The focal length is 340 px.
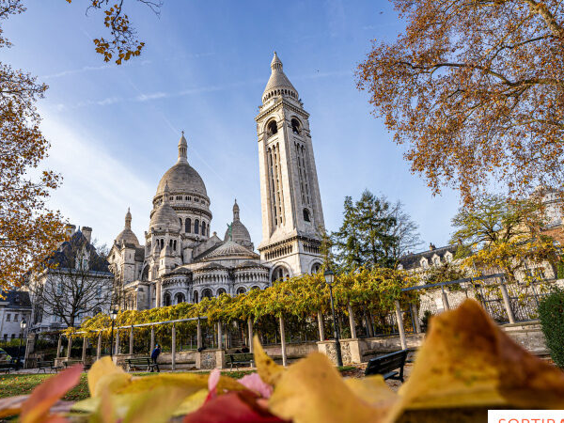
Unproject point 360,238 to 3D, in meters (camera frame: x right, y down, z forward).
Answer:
(6.65, 2.29, 29.90)

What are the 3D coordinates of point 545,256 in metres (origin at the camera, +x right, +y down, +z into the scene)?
(12.03, 2.04, 16.51)

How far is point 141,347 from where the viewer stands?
790 inches

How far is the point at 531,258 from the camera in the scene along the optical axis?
16731mm

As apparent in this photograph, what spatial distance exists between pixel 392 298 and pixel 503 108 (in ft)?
22.6

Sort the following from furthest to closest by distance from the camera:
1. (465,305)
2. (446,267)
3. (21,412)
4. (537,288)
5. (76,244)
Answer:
1. (76,244)
2. (446,267)
3. (537,288)
4. (21,412)
5. (465,305)

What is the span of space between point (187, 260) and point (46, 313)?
1698cm

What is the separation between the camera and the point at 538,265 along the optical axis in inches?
715

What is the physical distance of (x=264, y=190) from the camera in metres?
45.1

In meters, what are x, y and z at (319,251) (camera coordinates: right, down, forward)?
(4.28, 4.73, 40.97)

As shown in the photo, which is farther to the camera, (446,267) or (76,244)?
(76,244)

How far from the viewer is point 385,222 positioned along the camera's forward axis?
29.9 meters

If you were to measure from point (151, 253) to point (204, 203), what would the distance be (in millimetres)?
13372

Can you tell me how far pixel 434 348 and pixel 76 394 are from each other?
10.4 m

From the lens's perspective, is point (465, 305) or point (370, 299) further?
point (370, 299)

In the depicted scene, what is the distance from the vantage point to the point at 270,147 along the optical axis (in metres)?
46.9

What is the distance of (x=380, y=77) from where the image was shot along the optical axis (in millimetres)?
9331

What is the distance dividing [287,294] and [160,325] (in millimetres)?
8242

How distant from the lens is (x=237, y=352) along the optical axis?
1596 cm

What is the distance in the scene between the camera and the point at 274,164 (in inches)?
1817

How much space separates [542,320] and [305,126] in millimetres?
43659

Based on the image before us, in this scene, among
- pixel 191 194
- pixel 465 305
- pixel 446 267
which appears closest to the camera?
pixel 465 305

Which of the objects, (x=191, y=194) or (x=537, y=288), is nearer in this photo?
(x=537, y=288)
